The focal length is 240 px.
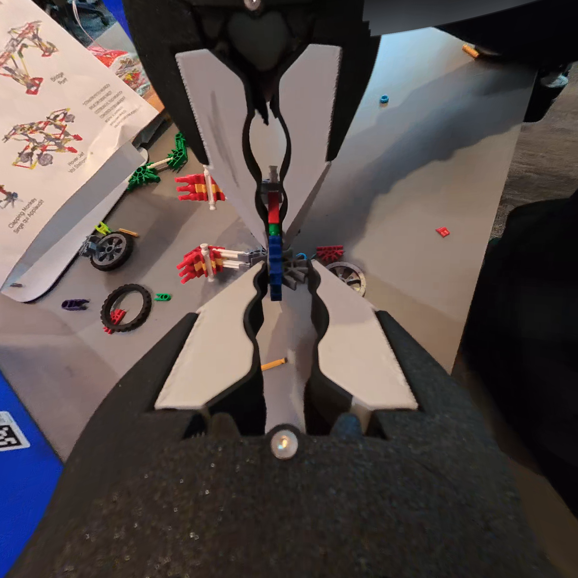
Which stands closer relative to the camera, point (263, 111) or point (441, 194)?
point (263, 111)

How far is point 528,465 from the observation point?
24.5 cm

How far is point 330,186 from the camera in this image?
0.784 ft

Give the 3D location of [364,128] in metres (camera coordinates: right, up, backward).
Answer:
(0.081, 0.173, -0.261)

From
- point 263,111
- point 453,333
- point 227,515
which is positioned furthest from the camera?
point 453,333

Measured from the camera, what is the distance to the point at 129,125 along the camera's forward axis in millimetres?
186

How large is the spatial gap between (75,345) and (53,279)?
8.5 centimetres

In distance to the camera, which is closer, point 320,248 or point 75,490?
point 75,490

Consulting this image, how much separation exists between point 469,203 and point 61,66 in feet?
1.062

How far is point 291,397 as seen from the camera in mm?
171

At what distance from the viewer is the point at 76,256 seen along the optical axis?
0.267 m

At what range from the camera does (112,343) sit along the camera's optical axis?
21.5cm

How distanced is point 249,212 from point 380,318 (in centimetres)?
9.3

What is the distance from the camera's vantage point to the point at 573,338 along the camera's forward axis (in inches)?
7.69

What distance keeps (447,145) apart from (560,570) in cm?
39.7

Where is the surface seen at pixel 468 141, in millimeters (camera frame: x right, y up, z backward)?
(169, 140, -229)

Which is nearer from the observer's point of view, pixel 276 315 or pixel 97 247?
pixel 276 315

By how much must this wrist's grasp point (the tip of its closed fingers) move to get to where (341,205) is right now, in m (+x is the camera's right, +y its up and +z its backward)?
(0.049, 0.063, -0.076)

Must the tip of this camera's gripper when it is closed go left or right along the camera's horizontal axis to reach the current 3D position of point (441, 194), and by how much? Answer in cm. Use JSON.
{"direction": "right", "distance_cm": 13.3}

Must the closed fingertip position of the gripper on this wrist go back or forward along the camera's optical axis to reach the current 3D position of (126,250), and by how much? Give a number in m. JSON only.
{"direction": "forward", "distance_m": 0.095}

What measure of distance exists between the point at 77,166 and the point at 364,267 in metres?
0.224

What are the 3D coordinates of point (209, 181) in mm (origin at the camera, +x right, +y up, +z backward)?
(-57, 77, -173)

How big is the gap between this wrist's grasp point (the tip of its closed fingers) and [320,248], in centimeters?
6.7

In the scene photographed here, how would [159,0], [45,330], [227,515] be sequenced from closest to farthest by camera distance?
[227,515], [159,0], [45,330]

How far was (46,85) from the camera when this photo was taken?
16.6 centimetres

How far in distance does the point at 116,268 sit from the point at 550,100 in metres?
0.519

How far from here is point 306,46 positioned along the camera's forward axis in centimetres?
9.2
